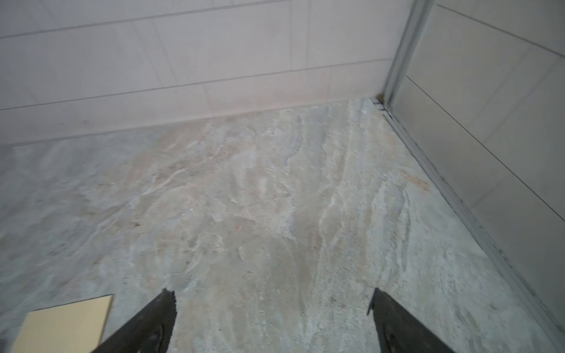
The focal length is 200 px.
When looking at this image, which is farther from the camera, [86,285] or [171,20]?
[171,20]

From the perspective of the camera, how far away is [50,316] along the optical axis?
0.869 feet

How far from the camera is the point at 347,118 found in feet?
1.520

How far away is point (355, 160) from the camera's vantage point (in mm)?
384

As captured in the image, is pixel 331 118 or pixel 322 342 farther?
pixel 331 118

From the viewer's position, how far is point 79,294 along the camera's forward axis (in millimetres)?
279

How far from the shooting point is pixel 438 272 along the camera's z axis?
0.850 feet

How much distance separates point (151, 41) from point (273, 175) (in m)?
0.366

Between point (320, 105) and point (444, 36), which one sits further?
point (320, 105)

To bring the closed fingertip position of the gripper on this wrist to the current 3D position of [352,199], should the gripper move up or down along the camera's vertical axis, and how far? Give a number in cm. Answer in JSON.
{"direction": "up", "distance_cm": 3.6}

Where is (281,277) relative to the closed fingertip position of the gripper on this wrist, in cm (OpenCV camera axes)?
(1.4, 6.1, 17.7)

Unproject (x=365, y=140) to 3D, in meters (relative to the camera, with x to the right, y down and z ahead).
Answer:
(0.195, -0.098, 0.416)

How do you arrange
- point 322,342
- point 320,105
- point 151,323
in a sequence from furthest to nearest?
point 320,105, point 322,342, point 151,323

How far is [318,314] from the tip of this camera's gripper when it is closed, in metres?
0.184

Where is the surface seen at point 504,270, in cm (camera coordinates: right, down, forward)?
(31.1, 9.9, 26.4)

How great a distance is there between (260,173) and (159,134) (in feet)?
0.960

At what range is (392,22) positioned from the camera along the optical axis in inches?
16.32

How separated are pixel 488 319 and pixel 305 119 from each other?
0.422 meters

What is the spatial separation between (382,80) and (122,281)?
660mm

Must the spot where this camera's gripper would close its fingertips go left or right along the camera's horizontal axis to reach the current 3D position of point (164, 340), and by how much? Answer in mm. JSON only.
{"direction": "left", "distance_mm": 44}

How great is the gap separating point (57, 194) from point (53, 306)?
8.99 inches

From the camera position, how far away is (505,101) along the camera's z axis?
284mm

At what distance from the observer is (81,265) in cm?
30.4

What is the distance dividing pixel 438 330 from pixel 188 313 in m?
0.299

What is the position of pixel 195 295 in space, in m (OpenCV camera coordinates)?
(-0.103, 0.131, 0.267)

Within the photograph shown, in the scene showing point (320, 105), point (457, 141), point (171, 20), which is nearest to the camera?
point (457, 141)

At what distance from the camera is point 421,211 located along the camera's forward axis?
311 millimetres
